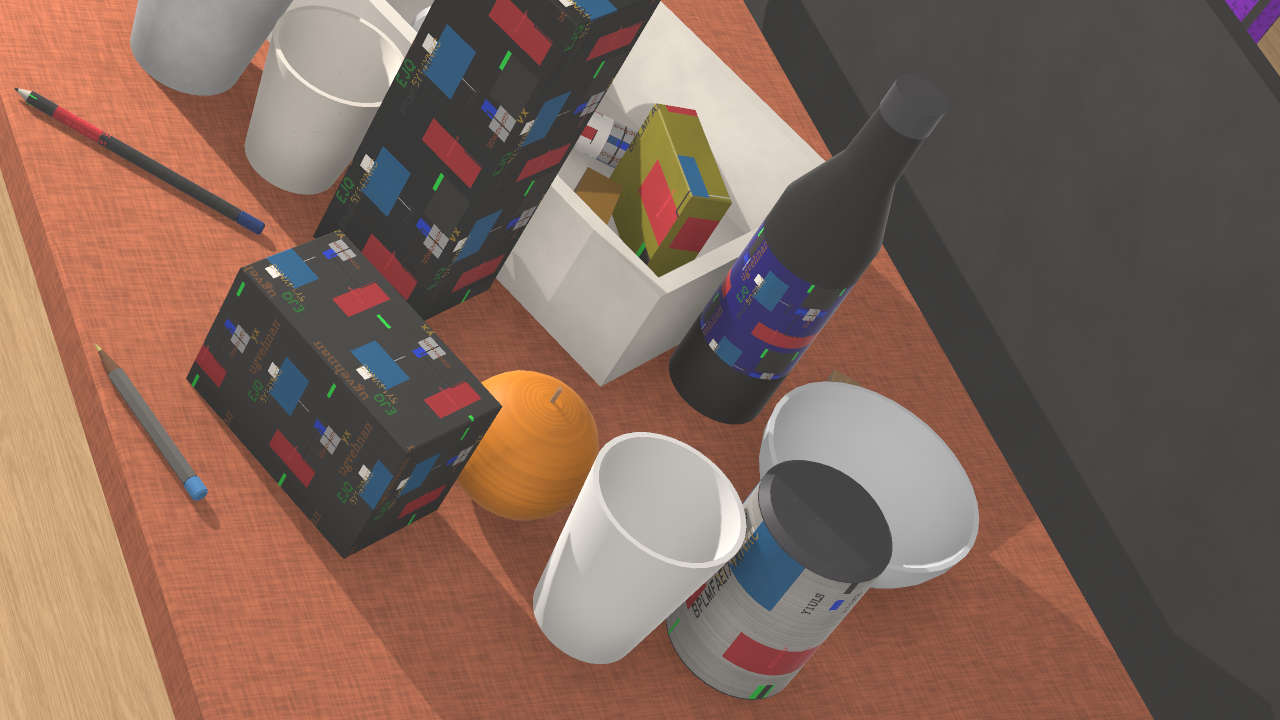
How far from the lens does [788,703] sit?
1223 millimetres

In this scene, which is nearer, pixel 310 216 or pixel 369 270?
pixel 369 270

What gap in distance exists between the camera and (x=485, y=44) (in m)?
1.17

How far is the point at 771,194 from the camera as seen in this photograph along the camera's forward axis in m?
1.44

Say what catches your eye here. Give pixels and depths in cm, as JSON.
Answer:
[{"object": "bottle", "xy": [801, 263], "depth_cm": 126.3}]

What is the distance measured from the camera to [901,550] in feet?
4.35

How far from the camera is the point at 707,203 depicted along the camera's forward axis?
134.9 centimetres

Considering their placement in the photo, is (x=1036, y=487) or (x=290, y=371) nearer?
(x=290, y=371)

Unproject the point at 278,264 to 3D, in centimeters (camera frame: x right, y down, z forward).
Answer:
(-17.3, -4.6, 114.4)

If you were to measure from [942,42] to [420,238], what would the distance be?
0.62m

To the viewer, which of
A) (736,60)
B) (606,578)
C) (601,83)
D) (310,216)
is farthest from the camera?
(736,60)

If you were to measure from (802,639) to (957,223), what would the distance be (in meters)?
0.63

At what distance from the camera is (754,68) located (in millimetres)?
1598

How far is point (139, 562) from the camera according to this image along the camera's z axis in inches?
43.95

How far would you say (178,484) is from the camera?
113.8cm

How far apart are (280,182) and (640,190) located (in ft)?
0.70

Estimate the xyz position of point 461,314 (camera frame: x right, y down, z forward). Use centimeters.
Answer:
(-9.7, -2.5, 130.7)

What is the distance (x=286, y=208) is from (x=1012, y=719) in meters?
0.48
